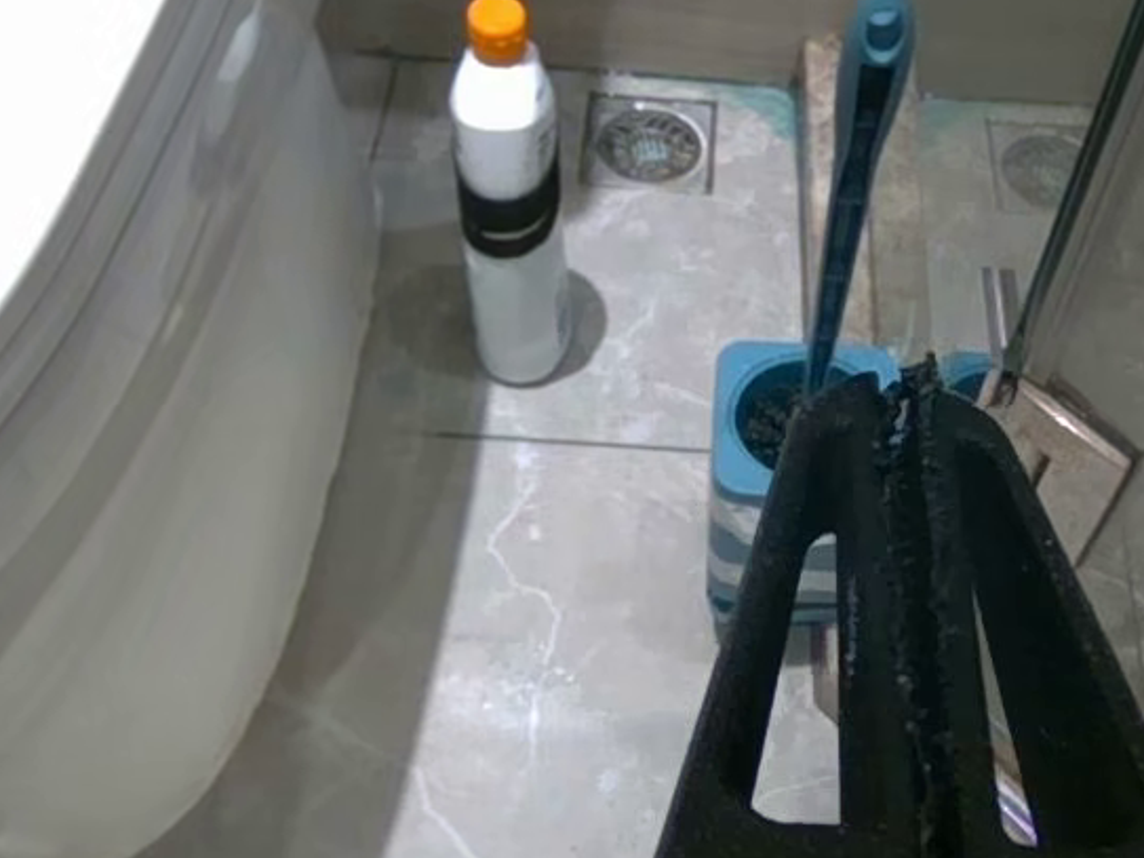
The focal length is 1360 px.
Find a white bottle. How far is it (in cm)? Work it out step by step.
Pixel: (508, 218)
Edges: (456, 193), (560, 183)
Span in the image = sqrt((560 - 456)^2 + (193 - 183)^2) = 104 px
Physical span: about 6.0 cm
Depth = focal length * physical span / span in the image = 1360 * 6.0 / 104 = 78.5 cm
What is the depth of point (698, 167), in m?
1.03
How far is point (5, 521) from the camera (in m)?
0.42
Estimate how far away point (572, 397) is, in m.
0.91
